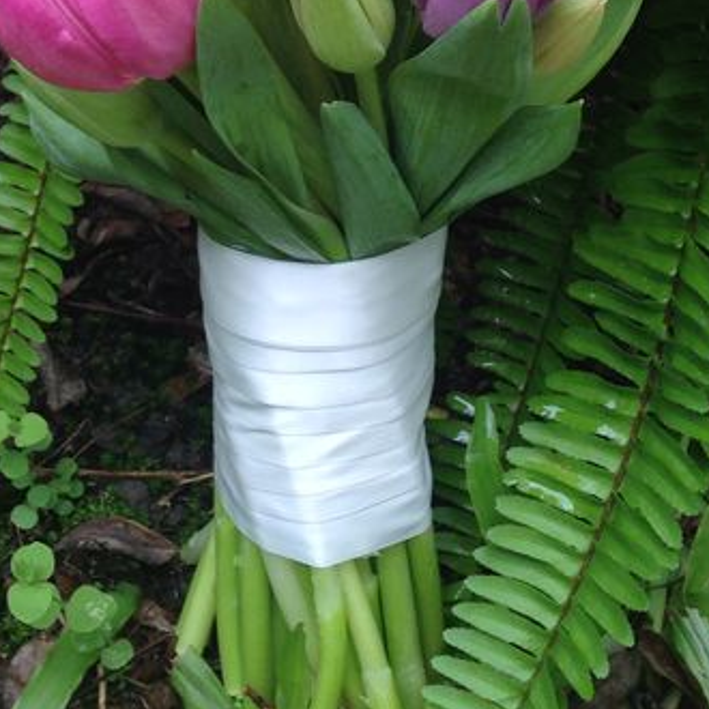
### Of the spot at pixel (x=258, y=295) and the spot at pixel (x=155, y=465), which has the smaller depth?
The spot at pixel (x=258, y=295)

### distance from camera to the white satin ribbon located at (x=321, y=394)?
Roughly 0.514m

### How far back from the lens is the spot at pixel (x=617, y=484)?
Roughly 0.529m

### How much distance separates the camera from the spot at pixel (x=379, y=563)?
Roughly 0.548m

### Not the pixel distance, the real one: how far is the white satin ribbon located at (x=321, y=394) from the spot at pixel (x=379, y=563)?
Roughly 0.061m

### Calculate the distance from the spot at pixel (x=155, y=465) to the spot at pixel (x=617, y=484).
Roughly 0.154m

